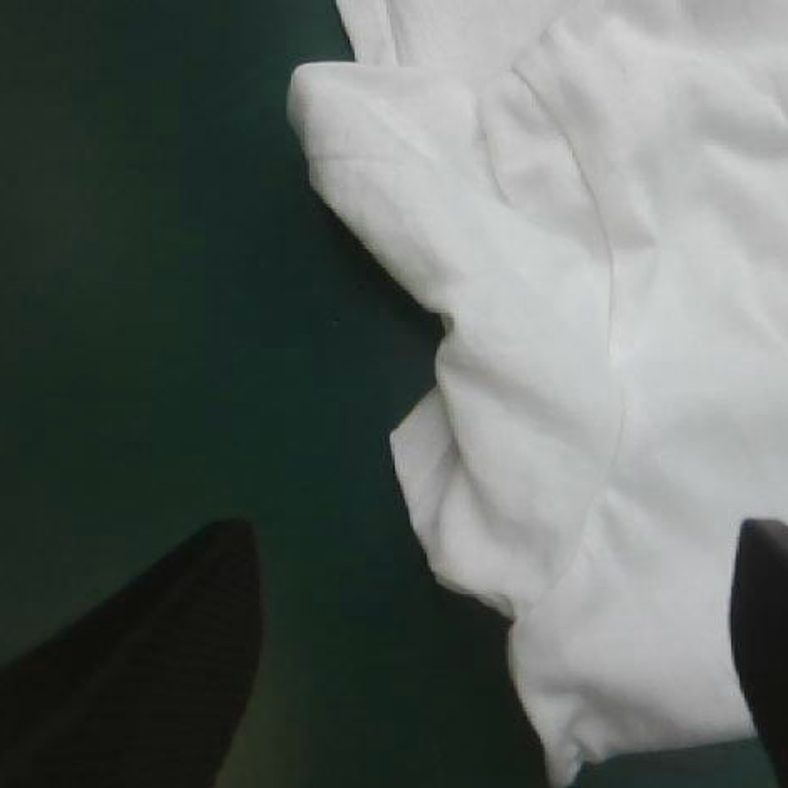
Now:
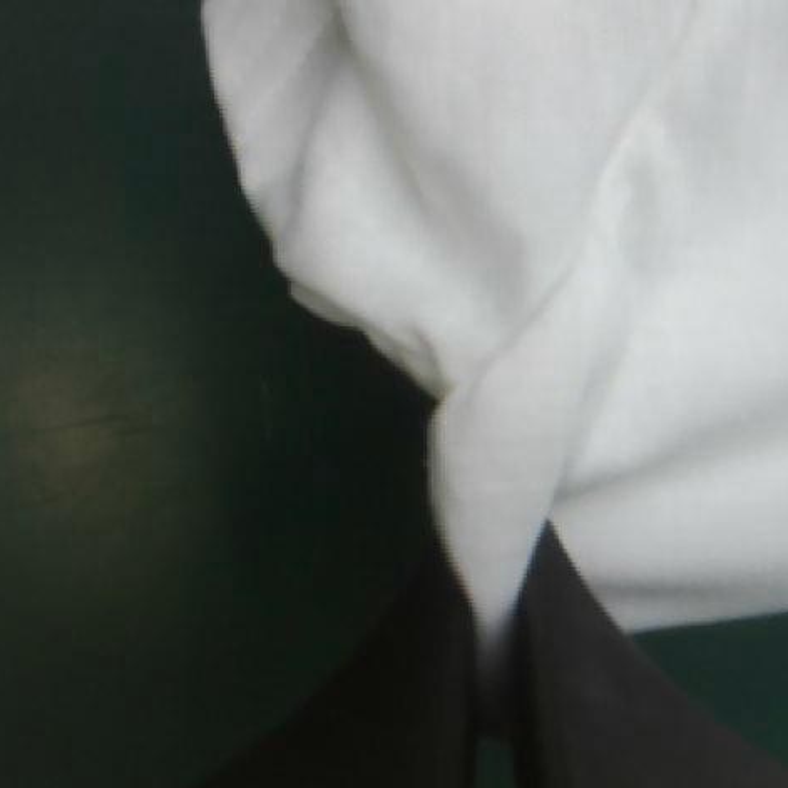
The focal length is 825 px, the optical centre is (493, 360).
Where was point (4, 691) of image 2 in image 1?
out of view
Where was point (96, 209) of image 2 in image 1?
[345, 648]
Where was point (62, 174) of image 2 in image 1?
[329, 630]
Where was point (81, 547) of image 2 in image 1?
out of view
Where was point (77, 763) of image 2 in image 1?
out of view
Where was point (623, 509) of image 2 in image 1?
out of view
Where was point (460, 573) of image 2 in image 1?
on the gripper
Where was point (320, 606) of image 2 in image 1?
out of view
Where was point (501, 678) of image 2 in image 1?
on the gripper
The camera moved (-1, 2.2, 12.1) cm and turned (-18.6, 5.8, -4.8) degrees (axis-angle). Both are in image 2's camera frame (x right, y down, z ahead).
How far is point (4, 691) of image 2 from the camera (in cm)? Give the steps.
Match in image 1: out of view, so can't triangulate
Depth by eye ≈ 13.9 cm
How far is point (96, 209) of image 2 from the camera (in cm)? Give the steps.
Match in image 1: (345, 648)
Lens distortion: small
Corrected for the turn = (345, 648) rotated by (18.6, -5.8, 4.8) degrees = (255, 357)
Shift in x = 255 - 96 = 159 px
Pixels from centre = 255 - 493 = -238 px
Depth = (focal length · move right - pixels from centre · move ahead) / shift = (825 · (-1) - (-238) · 12.1) / 159 = (-825 - (-2879.8)) / 159 = 2054.8 / 159 = 12.9 cm
